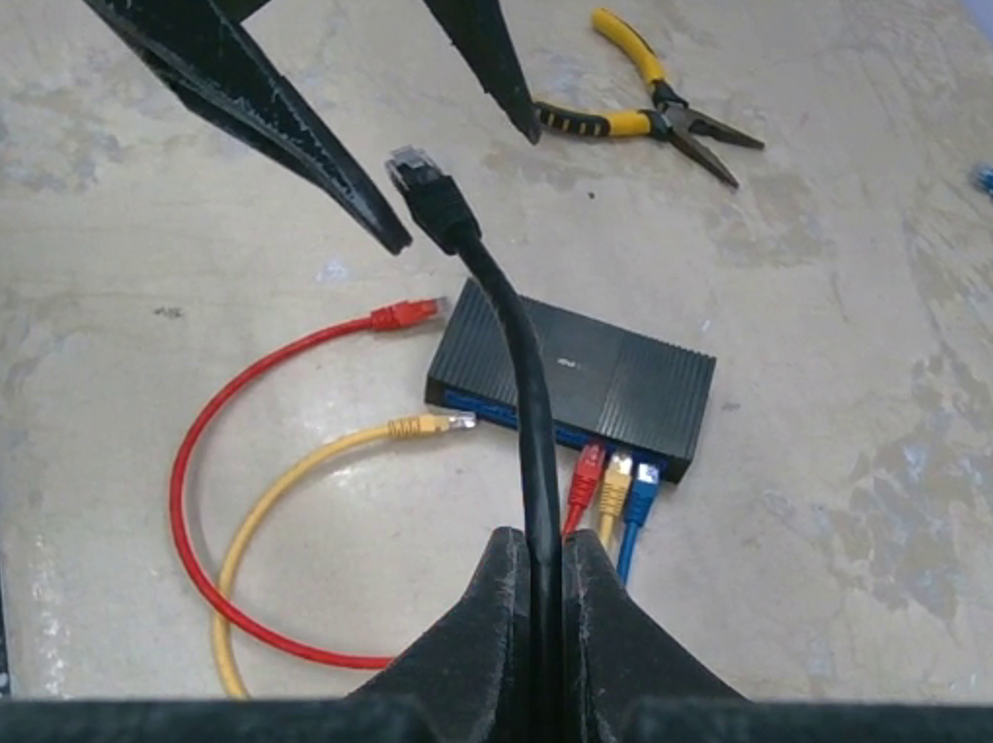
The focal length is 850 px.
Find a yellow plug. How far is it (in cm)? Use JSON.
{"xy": [619, 469], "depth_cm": 42.5}
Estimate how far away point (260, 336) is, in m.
0.448
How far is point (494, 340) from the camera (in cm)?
43.5
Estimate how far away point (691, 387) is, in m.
0.440
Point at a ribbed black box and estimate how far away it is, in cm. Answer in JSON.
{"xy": [625, 381], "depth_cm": 43.7}
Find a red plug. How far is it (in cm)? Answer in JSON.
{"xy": [400, 316], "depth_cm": 45.3}
